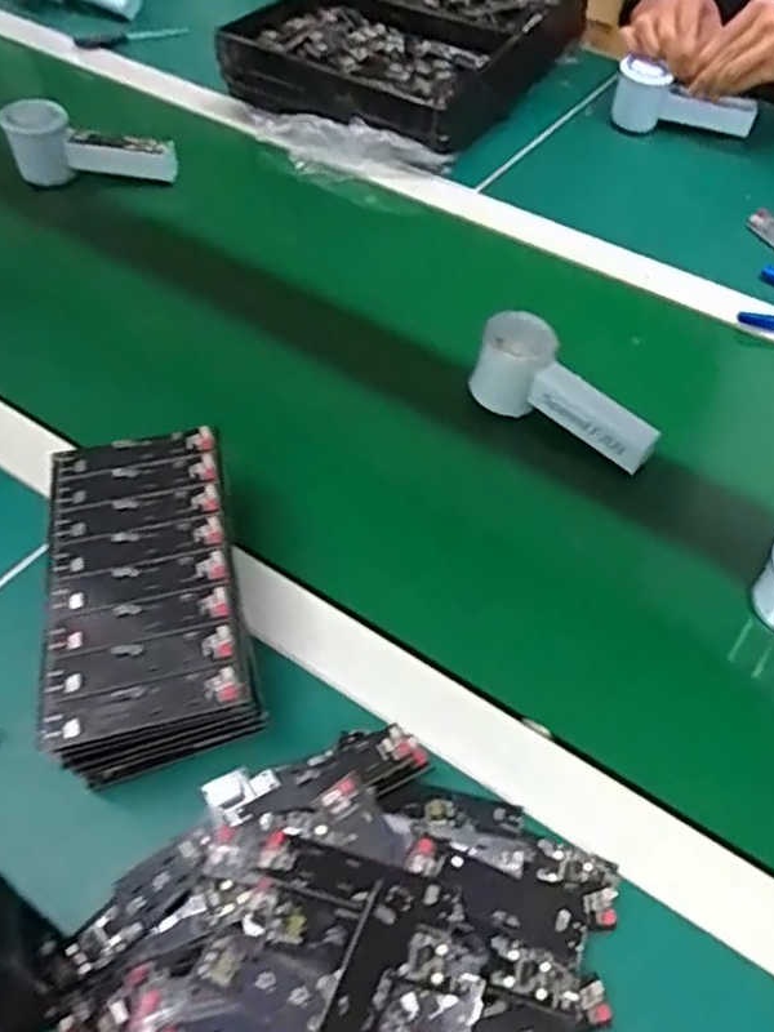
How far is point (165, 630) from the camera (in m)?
0.437
